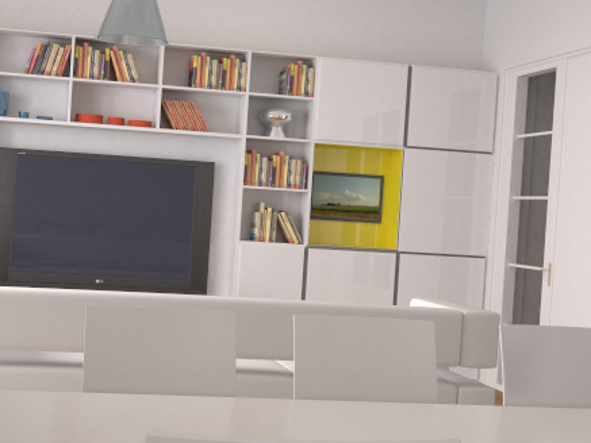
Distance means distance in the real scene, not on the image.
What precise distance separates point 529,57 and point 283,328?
446 centimetres

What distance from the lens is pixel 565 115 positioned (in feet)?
27.5

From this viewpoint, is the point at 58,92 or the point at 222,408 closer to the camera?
the point at 222,408

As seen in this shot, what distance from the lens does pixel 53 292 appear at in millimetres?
5140

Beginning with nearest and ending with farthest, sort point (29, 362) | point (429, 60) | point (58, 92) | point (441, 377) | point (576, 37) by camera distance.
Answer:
1. point (29, 362)
2. point (441, 377)
3. point (576, 37)
4. point (58, 92)
5. point (429, 60)

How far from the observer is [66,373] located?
516 cm

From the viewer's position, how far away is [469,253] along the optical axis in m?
9.59

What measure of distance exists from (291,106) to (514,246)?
2.06 meters

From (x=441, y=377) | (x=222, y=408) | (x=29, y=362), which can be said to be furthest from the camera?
(x=441, y=377)

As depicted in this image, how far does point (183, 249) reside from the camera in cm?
930

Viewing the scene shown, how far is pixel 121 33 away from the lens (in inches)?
281

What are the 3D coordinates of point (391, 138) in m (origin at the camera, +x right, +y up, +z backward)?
(0.75, 0.65, -9.43)

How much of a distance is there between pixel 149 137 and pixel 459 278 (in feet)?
8.83

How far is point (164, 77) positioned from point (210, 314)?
5.76 metres

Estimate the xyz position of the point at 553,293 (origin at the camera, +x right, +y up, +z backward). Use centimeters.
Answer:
(180, -50, -840)

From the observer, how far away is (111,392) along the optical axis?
12.0 ft

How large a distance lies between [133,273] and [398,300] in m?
2.09

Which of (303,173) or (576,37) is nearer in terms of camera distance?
(576,37)

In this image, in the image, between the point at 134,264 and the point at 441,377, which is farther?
the point at 134,264

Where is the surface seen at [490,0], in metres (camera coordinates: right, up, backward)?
(1.60, 1.81, -9.91)

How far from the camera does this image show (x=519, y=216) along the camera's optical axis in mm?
9447

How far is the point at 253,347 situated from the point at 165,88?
416 cm

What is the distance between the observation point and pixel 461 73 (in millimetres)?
9542
